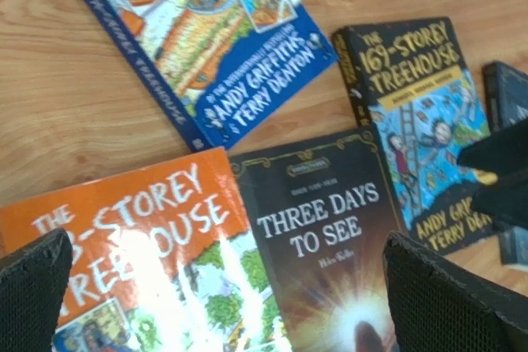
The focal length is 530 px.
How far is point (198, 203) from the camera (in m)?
0.301
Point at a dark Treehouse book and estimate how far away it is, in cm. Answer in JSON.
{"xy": [404, 70], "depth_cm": 44.4}
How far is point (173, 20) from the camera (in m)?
0.325
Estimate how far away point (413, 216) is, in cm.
41.7
